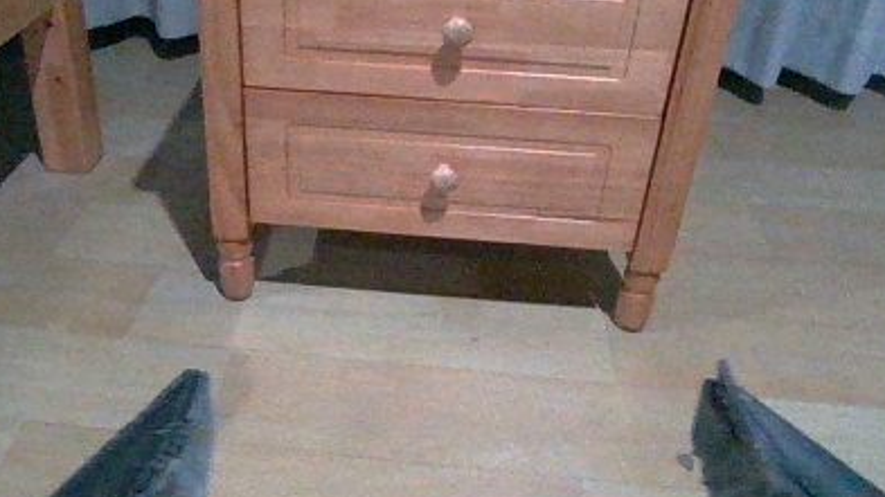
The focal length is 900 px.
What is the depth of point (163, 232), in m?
1.052
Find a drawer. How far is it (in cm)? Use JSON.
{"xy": [561, 25], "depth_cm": 74.9}
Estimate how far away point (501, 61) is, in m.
0.770
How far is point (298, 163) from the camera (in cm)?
83.5
